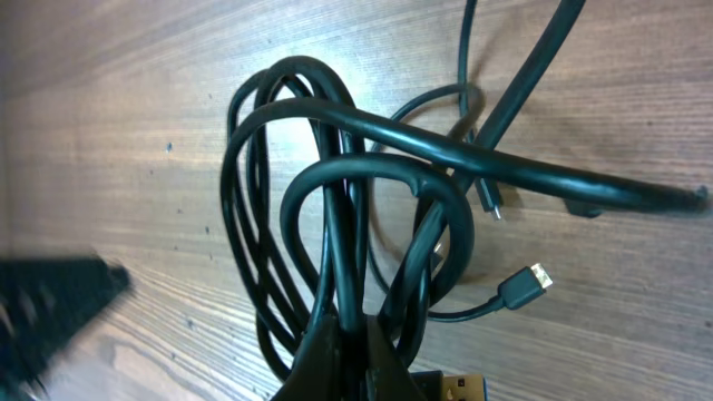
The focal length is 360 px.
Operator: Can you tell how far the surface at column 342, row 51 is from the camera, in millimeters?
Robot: 268 millimeters
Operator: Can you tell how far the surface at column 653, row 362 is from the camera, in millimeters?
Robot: 186 millimeters
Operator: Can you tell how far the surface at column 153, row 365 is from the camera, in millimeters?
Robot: 424 millimeters
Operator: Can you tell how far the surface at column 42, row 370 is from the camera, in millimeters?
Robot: 158 millimeters
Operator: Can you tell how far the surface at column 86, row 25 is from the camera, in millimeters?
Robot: 453 millimeters
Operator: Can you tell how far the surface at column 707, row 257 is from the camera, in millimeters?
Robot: 173 millimeters
